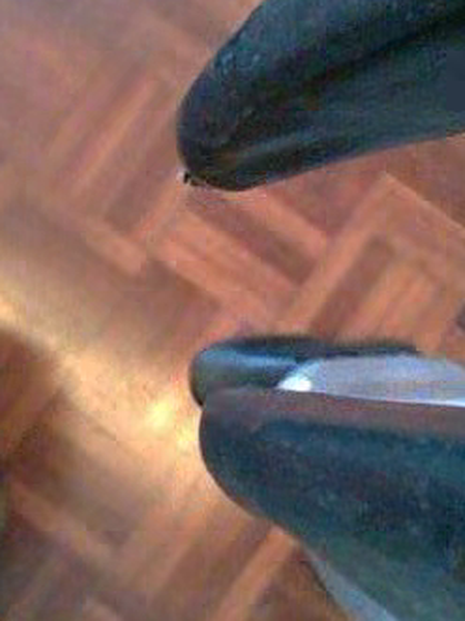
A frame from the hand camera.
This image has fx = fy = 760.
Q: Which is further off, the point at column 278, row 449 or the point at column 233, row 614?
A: It's the point at column 233, row 614.
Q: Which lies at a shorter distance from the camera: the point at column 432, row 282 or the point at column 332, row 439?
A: The point at column 332, row 439 is the nearer one.
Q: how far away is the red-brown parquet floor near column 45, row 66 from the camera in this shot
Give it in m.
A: 0.627 meters from the camera.
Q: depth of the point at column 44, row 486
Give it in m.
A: About 0.645 meters from the camera.
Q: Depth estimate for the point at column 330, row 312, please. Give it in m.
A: Depth: 0.677 meters.
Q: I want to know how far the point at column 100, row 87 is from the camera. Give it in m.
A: Around 0.635 meters.
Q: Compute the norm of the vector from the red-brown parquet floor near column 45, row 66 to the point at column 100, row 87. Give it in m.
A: It comes to 0.049 meters.
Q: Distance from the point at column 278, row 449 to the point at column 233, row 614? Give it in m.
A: The distance is about 0.657 meters.
